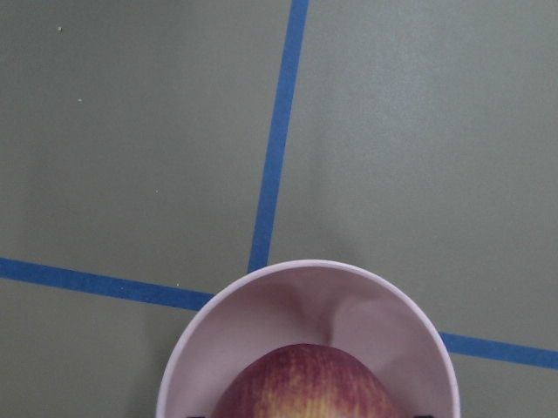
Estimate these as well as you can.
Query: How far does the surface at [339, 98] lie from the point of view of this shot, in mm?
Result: approximately 234 millimetres
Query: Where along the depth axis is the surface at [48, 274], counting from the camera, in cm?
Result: approximately 20.7 centimetres
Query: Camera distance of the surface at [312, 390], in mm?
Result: approximately 154 millimetres
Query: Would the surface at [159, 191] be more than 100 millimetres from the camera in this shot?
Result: yes
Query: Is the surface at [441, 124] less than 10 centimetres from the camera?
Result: no
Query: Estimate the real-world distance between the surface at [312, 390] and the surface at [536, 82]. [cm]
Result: approximately 22.8 centimetres
